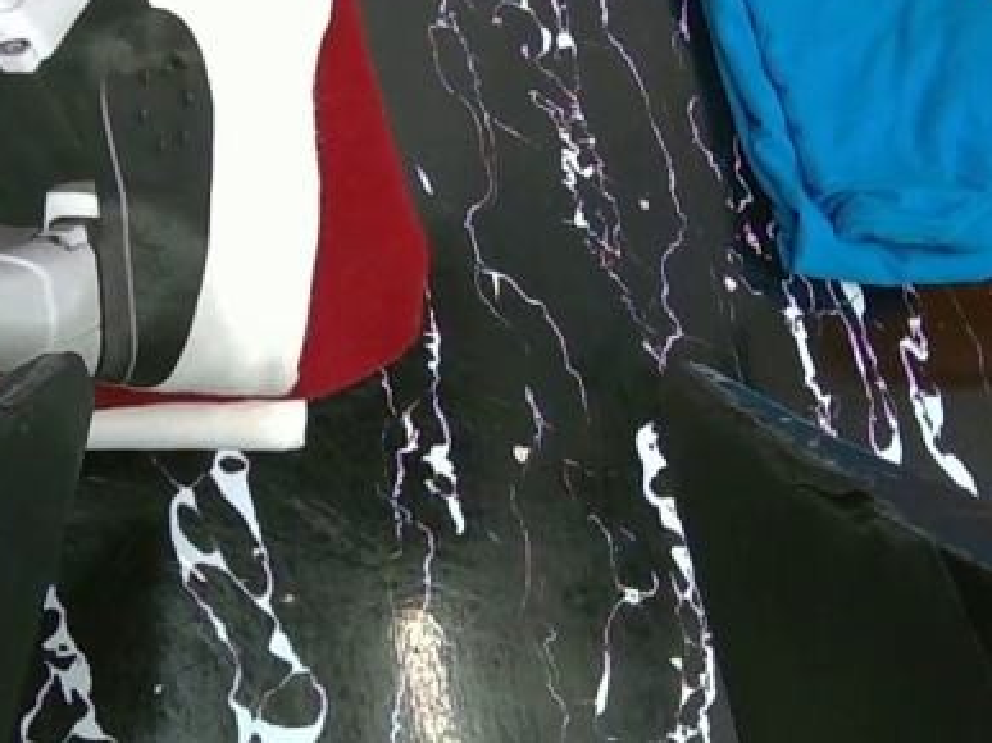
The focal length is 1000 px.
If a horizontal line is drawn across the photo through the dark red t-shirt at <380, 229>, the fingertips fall below it.
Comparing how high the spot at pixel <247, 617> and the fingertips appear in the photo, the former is lower.
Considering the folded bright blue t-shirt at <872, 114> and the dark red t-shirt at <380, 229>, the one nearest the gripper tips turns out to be the dark red t-shirt.
